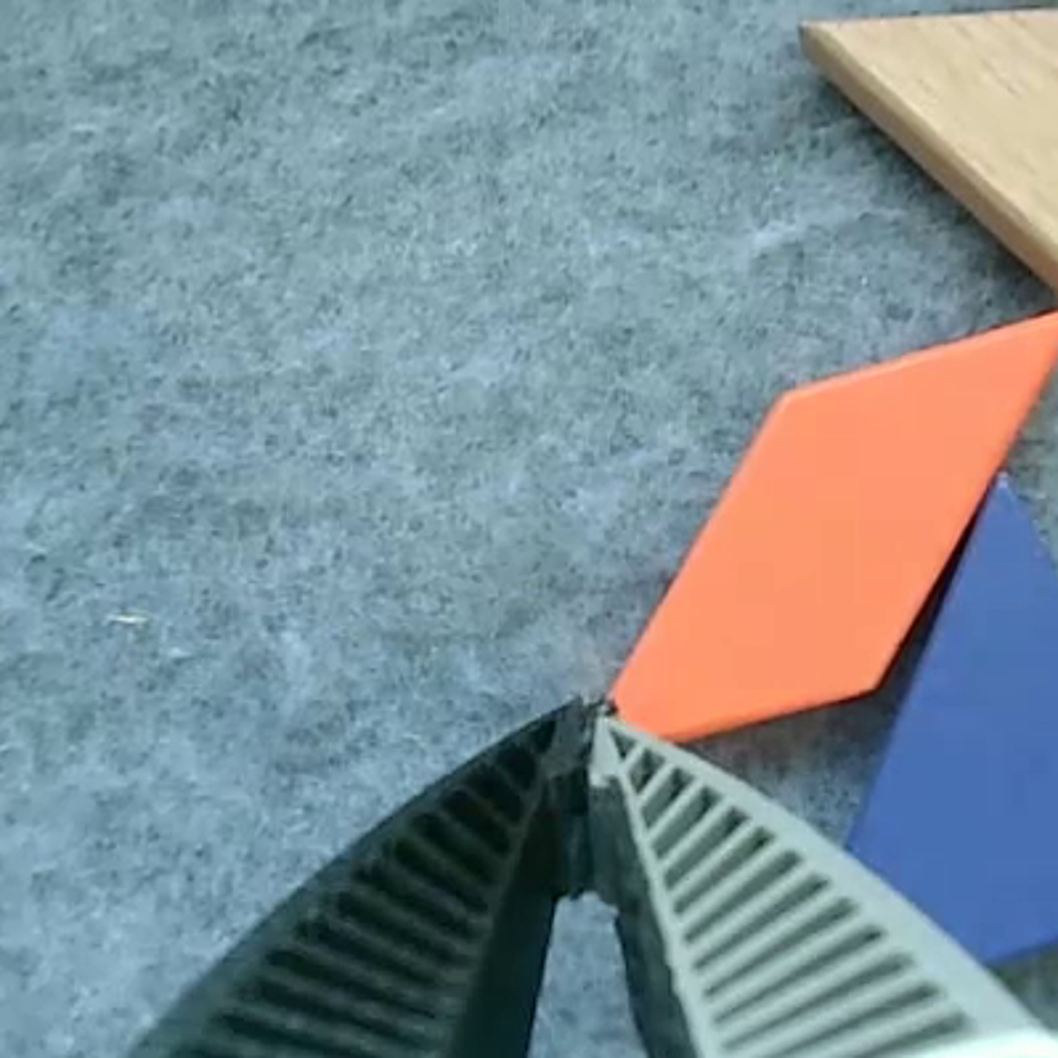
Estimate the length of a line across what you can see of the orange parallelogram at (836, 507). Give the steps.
True size ≈ 2.5 cm
Opposite edges: (747, 456), (942, 568)
Size in the image = √((942 - 747)² + (568 - 456)²) = 225 px
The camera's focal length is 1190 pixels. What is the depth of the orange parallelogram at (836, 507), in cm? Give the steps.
Distance from the camera = focal length · true size / size in the image = 1190 · 2.5 / 225 = 13.2 cm
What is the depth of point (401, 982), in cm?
8.9
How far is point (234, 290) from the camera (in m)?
0.163
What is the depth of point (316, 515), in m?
0.155
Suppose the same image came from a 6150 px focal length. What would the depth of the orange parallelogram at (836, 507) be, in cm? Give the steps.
Distance from the camera = focal length · true size / size in the image = 6150 · 2.5 / 225 = 68.3 cm
